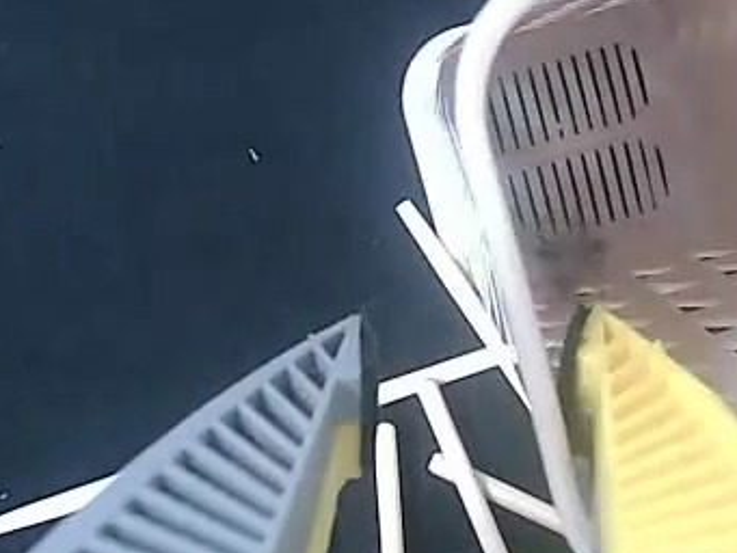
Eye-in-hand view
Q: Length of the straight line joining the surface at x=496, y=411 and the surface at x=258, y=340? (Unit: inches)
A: About 2.6 inches, straight-line.
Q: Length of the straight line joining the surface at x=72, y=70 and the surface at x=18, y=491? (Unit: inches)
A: About 4.5 inches, straight-line.
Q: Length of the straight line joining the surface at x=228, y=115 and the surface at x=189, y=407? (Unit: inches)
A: About 3.1 inches, straight-line.
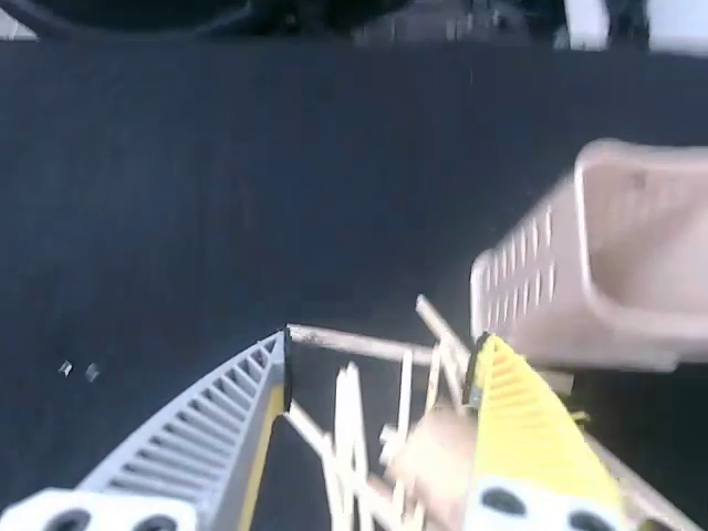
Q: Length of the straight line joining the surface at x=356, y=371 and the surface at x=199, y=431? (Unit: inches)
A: About 9.8 inches, straight-line.
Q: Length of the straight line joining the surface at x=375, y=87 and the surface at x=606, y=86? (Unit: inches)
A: About 7.2 inches, straight-line.
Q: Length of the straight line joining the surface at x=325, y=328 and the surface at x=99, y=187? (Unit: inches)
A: About 7.8 inches, straight-line.
